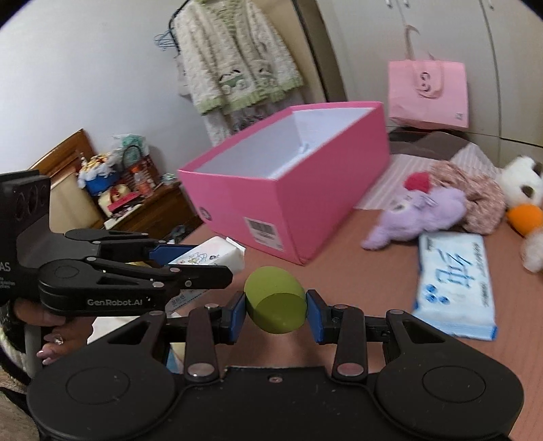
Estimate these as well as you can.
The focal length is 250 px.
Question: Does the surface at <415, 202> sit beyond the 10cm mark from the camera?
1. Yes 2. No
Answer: 1.

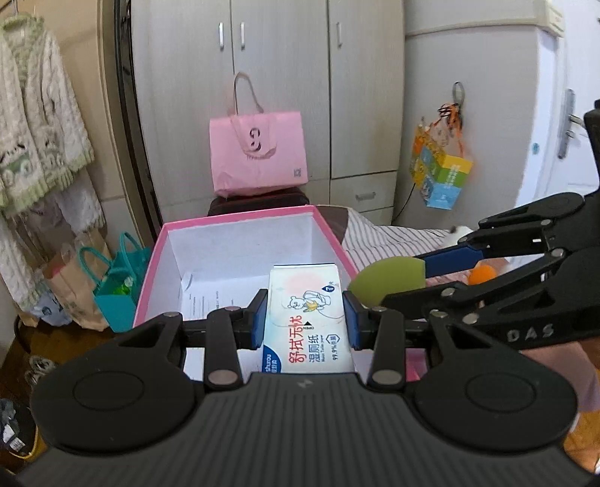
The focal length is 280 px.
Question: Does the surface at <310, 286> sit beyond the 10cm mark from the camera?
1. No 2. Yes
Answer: 2.

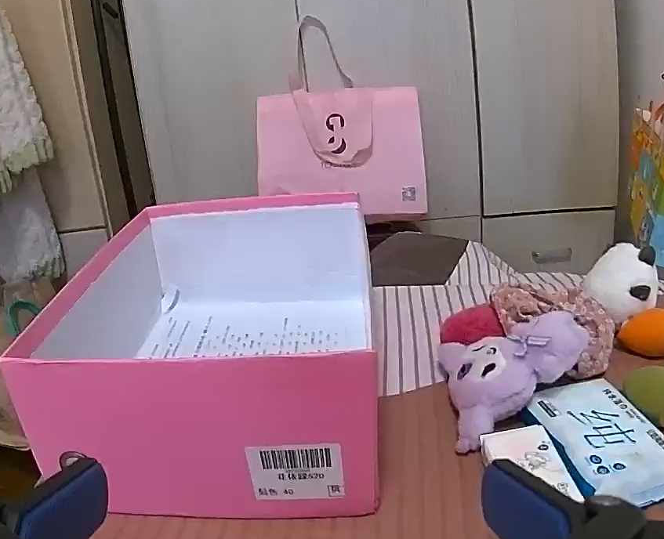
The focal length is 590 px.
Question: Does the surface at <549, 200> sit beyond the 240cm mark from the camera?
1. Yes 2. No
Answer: 2.

